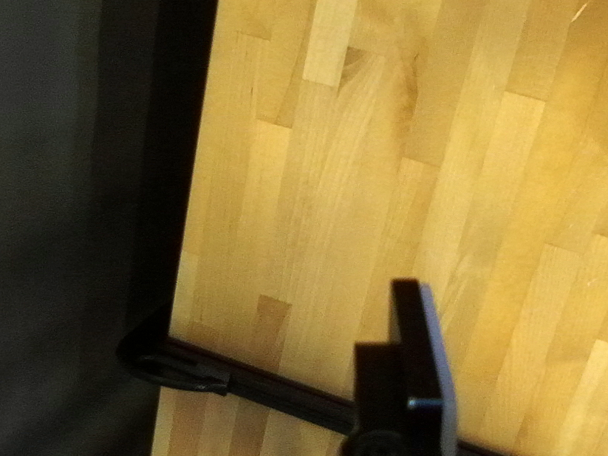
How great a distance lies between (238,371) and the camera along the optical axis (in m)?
0.65

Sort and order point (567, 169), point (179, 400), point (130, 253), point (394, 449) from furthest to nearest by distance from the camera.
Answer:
point (130, 253), point (179, 400), point (567, 169), point (394, 449)

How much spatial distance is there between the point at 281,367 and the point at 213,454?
11.8 cm

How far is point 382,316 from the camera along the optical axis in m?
0.60

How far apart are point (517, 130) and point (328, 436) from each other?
0.30 metres

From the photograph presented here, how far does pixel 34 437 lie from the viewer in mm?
784

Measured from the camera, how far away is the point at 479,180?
21.55 inches

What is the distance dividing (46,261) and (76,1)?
235 millimetres

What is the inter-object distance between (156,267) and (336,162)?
414 mm

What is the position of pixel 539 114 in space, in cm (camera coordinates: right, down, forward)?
(15.9, -7.6, 52.0)

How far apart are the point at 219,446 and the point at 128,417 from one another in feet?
1.01

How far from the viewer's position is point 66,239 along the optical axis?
2.460ft

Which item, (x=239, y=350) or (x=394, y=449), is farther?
(x=239, y=350)

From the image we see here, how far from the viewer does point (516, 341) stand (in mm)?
574

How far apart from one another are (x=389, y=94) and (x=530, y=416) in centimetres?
26.8

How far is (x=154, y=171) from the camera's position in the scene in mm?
866

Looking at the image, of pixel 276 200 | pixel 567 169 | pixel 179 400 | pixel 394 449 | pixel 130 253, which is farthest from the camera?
pixel 130 253

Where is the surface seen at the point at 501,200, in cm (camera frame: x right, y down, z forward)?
(14.1, -1.9, 54.6)

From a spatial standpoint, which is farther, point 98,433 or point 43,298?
point 98,433

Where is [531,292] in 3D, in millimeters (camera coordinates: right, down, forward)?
(166, 47, 559)

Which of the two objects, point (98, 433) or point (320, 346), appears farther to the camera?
point (98, 433)

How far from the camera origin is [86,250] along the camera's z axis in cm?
78.3

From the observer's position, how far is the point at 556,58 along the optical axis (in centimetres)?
50.7
